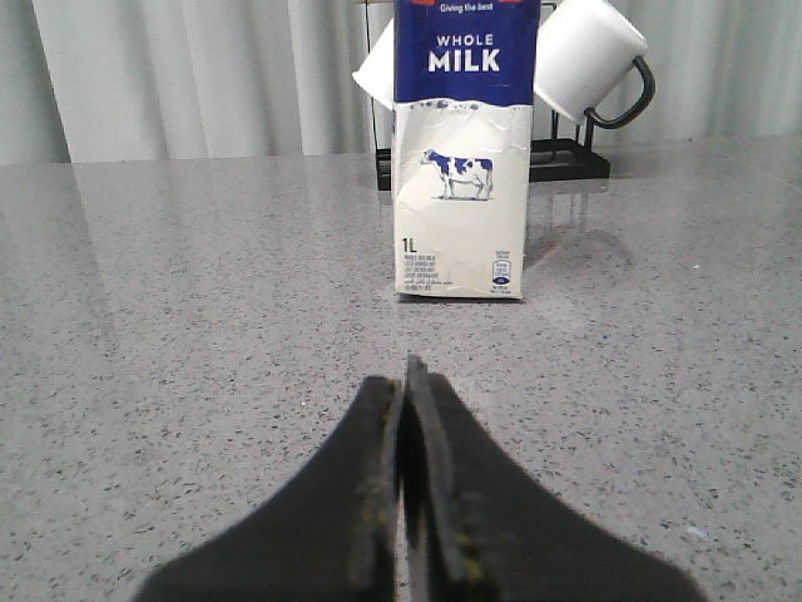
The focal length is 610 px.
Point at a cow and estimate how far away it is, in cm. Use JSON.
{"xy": [455, 169], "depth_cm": 32.5}
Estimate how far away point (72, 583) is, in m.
0.190
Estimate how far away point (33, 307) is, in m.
0.379
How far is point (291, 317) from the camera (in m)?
0.350
